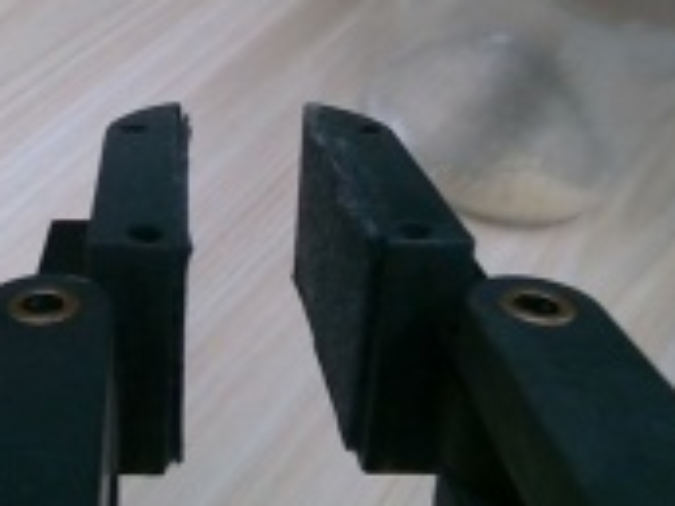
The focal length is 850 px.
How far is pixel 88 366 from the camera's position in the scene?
0.066 m

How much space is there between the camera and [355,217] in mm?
87

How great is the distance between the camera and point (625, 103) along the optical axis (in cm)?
21.5

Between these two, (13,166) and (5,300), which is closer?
(5,300)

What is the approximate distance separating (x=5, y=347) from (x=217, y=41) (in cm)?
21.5

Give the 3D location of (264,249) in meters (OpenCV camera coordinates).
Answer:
(-0.020, -0.001, 0.228)

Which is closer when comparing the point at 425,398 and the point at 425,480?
the point at 425,398

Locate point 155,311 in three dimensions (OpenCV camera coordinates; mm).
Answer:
(-17, 6, 80)

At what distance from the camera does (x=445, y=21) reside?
21.8 centimetres

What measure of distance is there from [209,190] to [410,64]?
6.5 centimetres

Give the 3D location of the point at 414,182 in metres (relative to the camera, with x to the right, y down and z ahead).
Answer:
(0.008, -0.008, 0.094)

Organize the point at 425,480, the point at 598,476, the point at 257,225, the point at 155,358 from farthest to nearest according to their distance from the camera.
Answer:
the point at 257,225 → the point at 425,480 → the point at 155,358 → the point at 598,476

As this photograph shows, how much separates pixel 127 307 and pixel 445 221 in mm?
32

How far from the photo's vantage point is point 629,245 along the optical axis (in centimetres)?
26.2

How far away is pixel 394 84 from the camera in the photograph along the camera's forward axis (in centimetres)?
24.5

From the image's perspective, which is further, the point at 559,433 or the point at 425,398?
the point at 425,398

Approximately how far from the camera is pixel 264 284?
0.222 meters

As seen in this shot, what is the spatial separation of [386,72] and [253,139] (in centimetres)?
4.3

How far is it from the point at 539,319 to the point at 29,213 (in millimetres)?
170

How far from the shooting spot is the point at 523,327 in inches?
2.96

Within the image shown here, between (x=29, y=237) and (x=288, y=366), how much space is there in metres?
0.074

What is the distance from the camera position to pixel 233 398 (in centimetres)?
20.3

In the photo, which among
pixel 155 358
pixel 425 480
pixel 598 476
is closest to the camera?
pixel 598 476
